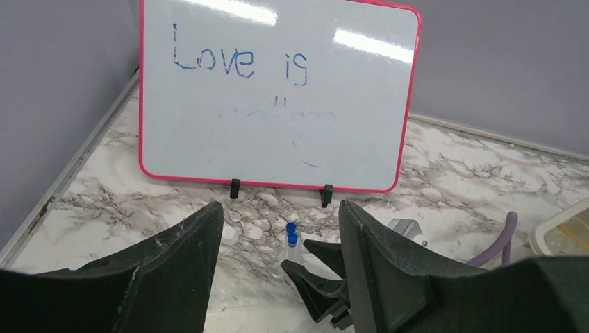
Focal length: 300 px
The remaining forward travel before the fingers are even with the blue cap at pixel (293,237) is 100 millimetres.
